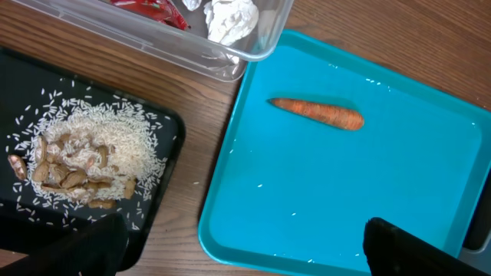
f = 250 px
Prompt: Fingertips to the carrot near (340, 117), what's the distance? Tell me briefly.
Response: About 25.3 cm straight-line.

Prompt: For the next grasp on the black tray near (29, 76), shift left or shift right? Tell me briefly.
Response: Looks like left.

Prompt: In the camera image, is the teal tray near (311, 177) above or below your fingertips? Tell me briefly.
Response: In the camera image, the teal tray near (311, 177) is above the fingertips.

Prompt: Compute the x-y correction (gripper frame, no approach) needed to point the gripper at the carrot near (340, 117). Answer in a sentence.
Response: Aligning the claw with the carrot near (340, 117) in gripper coordinates takes 11.8 cm right and 4.1 cm down.

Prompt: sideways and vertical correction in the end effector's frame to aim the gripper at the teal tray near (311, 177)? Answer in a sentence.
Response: It's 8.9 cm right and 12.4 cm down in the gripper's frame.

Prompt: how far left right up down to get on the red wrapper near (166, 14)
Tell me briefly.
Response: Just 8.1 cm left and 7.5 cm up.

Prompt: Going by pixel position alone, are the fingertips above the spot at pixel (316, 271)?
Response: Yes.

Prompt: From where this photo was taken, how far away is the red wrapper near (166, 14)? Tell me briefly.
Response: Close to 25.1 cm.

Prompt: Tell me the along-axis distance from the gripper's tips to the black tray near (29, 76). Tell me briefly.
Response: 18.7 cm forward.

